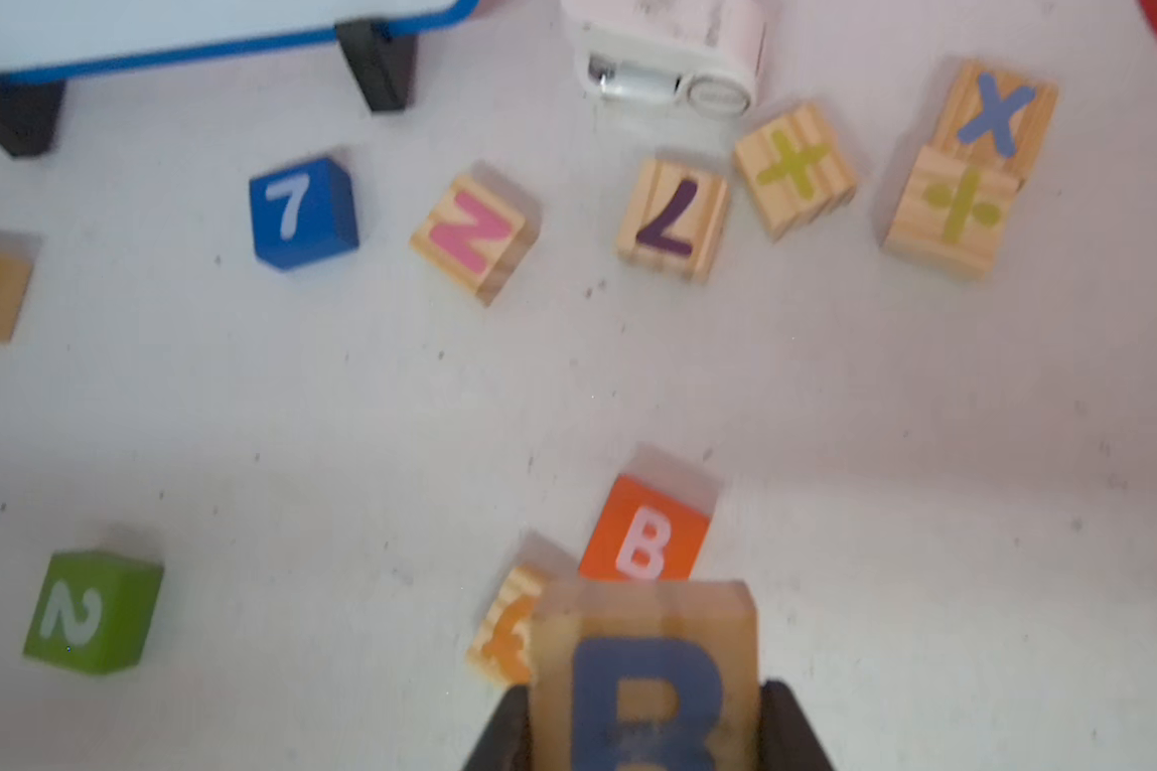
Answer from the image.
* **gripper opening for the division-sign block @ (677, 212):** 3 centimetres
